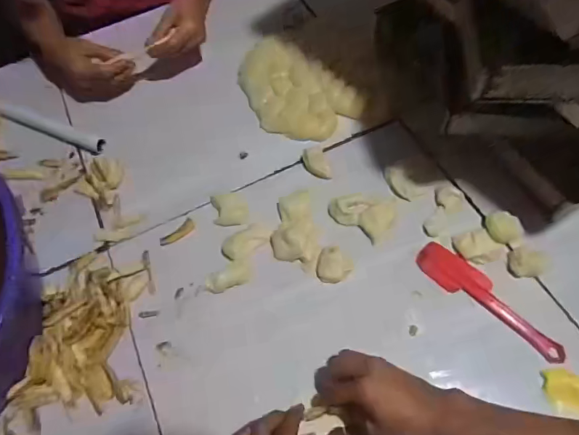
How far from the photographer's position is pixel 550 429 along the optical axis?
0.357 m

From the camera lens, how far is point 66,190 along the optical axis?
0.643 m

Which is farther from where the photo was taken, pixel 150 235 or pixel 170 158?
pixel 170 158

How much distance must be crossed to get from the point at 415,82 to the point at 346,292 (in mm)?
346

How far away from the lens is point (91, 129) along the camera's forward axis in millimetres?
701

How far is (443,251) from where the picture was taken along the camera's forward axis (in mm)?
547

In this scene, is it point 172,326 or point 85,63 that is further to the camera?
point 85,63

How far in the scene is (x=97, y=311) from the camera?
52.6cm

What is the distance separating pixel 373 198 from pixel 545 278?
0.799ft

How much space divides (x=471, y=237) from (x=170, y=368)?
422mm

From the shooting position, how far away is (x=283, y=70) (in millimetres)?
701

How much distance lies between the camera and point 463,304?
514 millimetres

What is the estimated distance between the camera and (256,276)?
54.5cm

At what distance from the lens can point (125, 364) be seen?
0.505 metres

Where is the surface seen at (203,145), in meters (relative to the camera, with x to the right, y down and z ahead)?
(-0.143, -0.120, 0.671)

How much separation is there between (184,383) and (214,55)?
1.880ft

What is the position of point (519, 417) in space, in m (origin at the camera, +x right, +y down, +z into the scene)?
(0.212, 0.185, 0.371)

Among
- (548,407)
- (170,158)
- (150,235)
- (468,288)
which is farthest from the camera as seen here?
(170,158)

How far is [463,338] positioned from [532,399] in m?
0.092

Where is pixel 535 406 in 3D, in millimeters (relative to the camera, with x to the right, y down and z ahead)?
(274, 210, 446)

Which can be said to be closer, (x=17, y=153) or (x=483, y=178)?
(x=483, y=178)

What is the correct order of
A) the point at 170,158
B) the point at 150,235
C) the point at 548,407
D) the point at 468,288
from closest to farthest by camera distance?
the point at 548,407, the point at 468,288, the point at 150,235, the point at 170,158

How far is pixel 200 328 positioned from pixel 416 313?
0.280 m
